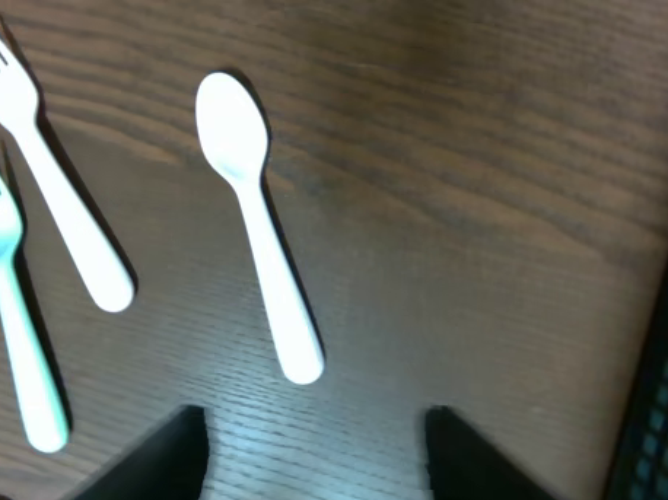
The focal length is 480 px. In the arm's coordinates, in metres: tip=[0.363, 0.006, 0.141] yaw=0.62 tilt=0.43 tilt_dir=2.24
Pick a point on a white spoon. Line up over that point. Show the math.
White spoon: pixel (257, 219)
Where the gripper would land: (314, 319)
Offset right in the image ≈ -0.029 m
Offset up in the image ≈ 0.052 m
Image right, in the arm's axes = (cos(yaw), sin(yaw)) = (cos(0.62), sin(0.62)) = (0.814, 0.581)
Image up, in the arm's axes = (-sin(yaw), cos(yaw)) = (-0.581, 0.814)
Move = offset right · image right + offset up · image up = -0.029 · (0.814, 0.581) + 0.052 · (-0.581, 0.814) = (-0.054, 0.025) m
New position = tip + move = (0.363, 0.006) + (-0.054, 0.025) = (0.309, 0.031) m
Distance to move = √((-0.054)² + 0.025²) = 0.060 m
Lined up already (within 0.02 m)? 0.060 ≥ 0.02, so no
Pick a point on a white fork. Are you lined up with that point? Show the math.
White fork: pixel (45, 174)
Where the gripper would land: (314, 319)
Offset right in the image ≈ -0.138 m
Offset up in the image ≈ 0.073 m
Image right, in the arm's axes = (cos(yaw), sin(yaw)) = (cos(0.62), sin(0.62)) = (0.814, 0.581)
Image up, in the arm's axes = (-sin(yaw), cos(yaw)) = (-0.581, 0.814)
Move = offset right · image right + offset up · image up = -0.138 · (0.814, 0.581) + 0.073 · (-0.581, 0.814) = (-0.155, -0.021) m
New position = tip + move = (0.363, 0.006) + (-0.155, -0.021) = (0.208, -0.015) m
Distance to move = √((-0.155)² + (-0.021)²) = 0.156 m
Lined up (within 0.02 m)? 0.156 ≥ 0.02, so no
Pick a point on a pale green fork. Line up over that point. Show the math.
Pale green fork: pixel (8, 305)
Where the gripper would land: (314, 319)
Offset right in the image ≈ -0.159 m
Offset up in the image ≈ 0.006 m
Image right, in the arm's axes = (cos(yaw), sin(yaw)) = (cos(0.62), sin(0.62)) = (0.814, 0.581)
Image up, in the arm's axes = (-sin(yaw), cos(yaw)) = (-0.581, 0.814)
Move = offset right · image right + offset up · image up = -0.159 · (0.814, 0.581) + 0.006 · (-0.581, 0.814) = (-0.133, -0.087) m
New position = tip + move = (0.363, 0.006) + (-0.133, -0.087) = (0.230, -0.081) m
Distance to move = √((-0.133)² + (-0.087)²) = 0.159 m
Lined up already (within 0.02 m)? 0.159 ≥ 0.02, so no
